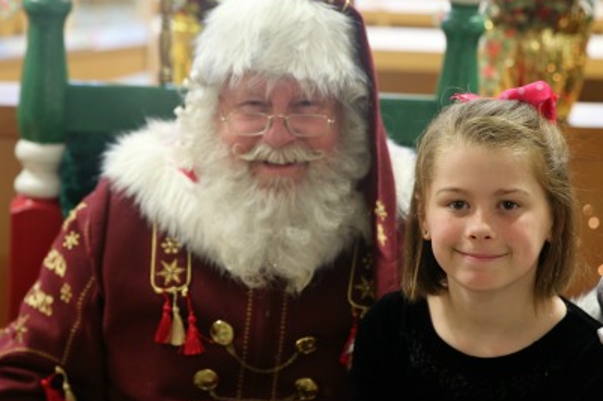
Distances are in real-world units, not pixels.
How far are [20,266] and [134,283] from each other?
12.1 inches

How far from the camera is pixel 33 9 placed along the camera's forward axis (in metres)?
1.79

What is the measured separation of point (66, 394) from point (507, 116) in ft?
2.55

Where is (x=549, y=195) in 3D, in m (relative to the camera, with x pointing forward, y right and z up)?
(1.34, 0.29, 0.01)

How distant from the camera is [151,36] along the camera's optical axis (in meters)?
4.03

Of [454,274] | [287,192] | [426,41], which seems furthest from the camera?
[426,41]

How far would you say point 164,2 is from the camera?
224 centimetres

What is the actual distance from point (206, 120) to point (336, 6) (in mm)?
247

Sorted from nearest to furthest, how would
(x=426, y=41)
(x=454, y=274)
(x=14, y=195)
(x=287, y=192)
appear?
(x=454, y=274)
(x=287, y=192)
(x=14, y=195)
(x=426, y=41)

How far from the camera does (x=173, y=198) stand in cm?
166

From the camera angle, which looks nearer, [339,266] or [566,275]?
[566,275]

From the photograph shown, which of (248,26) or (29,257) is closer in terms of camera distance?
(248,26)

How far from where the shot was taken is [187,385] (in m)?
1.67

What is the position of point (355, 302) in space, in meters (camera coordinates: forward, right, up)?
(1.66, 0.08, -0.15)

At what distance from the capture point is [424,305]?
1485 mm

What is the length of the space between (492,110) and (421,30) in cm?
259

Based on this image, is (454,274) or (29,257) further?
(29,257)

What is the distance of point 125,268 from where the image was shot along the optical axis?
167cm

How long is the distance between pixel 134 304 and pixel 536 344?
601 millimetres

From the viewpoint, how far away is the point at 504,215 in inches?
51.7

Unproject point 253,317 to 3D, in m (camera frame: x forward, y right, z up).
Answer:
(1.65, -0.07, -0.17)

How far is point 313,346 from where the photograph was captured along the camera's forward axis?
165 cm

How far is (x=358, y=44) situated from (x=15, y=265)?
0.69 metres
